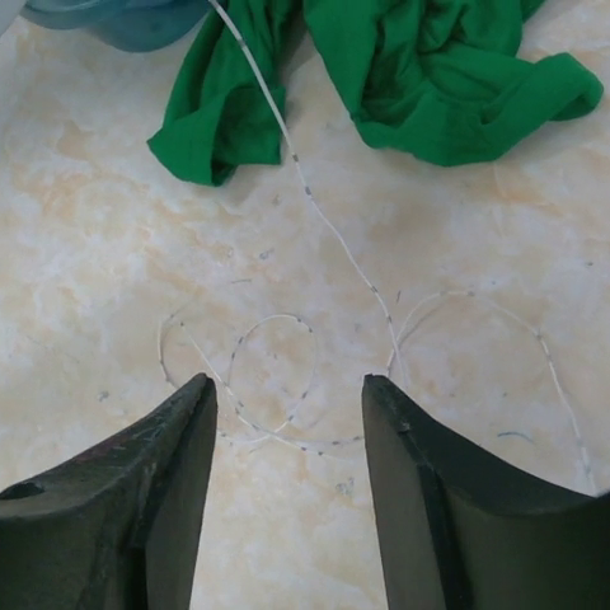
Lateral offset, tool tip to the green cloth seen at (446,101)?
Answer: Right by 0.089 m
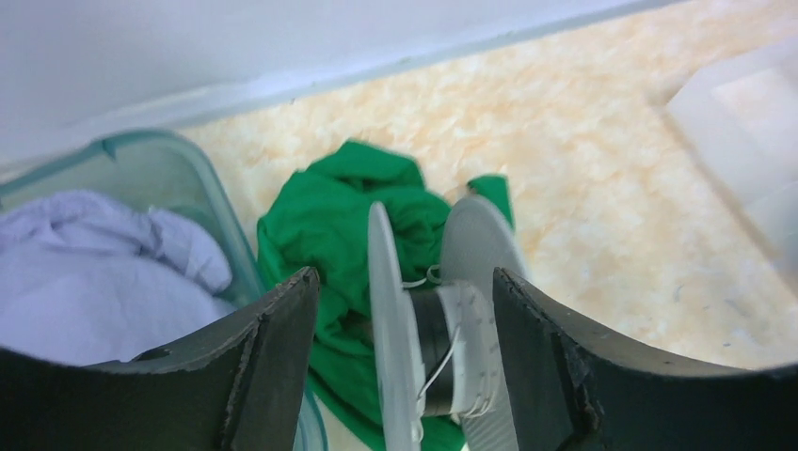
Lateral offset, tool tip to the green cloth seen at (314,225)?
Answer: Left by 0.077 m
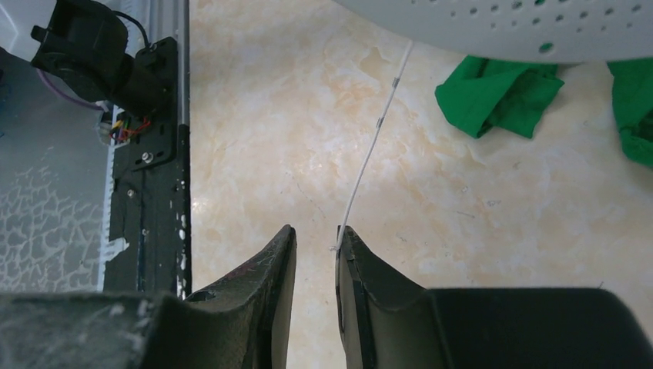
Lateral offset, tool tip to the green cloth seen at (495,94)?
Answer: Right by 0.138 m
